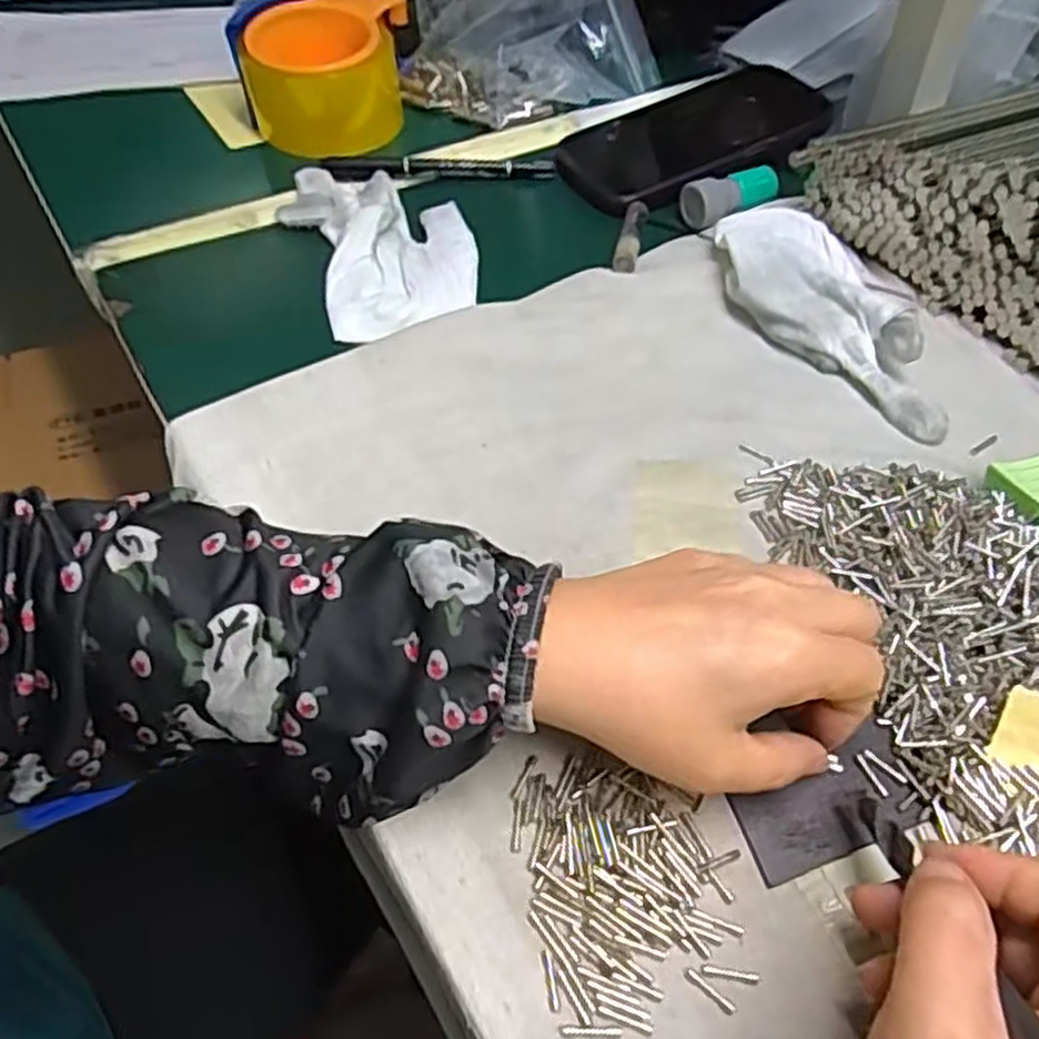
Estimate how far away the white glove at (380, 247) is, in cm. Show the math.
Edges: (282, 223), (466, 223)
True span ≈ 10.1 cm
Span in the image = 466 − 282 = 184 px
Focal length ≈ 830 px
Distance from the camera = focal length × true span ÷ span in the image = 830 × 10.1 ÷ 184 = 45.6 cm
